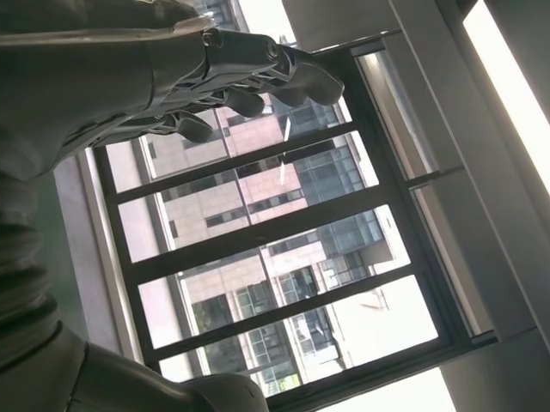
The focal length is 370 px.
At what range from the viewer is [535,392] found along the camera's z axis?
75.90 inches

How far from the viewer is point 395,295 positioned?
2077 millimetres

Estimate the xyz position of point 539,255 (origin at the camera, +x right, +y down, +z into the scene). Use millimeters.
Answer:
(1344, 252, 1896)

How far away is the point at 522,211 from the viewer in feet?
6.281

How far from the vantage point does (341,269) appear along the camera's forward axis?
209.1 cm

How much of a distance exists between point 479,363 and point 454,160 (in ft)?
3.589

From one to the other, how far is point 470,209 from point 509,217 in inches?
7.50

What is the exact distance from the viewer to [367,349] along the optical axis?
2043mm

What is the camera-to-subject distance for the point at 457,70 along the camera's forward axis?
1.897 meters

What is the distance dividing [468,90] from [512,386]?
5.114 ft

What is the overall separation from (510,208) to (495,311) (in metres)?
0.554

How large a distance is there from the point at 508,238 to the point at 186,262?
1687 millimetres

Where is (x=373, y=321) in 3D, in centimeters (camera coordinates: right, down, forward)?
(54.4, 64.0, 206.2)

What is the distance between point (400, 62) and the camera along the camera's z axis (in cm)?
201.2

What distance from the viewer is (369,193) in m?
2.082

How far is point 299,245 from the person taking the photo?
2103 mm

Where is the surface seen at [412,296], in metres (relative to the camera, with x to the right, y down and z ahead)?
(0.767, 0.505, 2.076)

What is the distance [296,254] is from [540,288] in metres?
1.247
